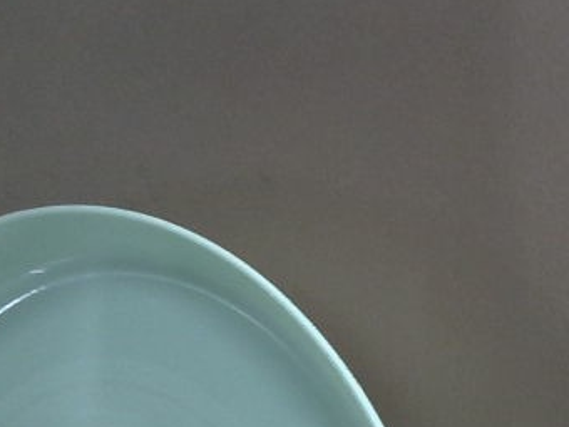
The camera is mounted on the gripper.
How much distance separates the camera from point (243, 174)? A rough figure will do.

about 20 centimetres

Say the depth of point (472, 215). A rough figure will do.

about 18 centimetres

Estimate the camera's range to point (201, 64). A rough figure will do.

about 21 centimetres

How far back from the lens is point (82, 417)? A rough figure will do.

about 21 centimetres

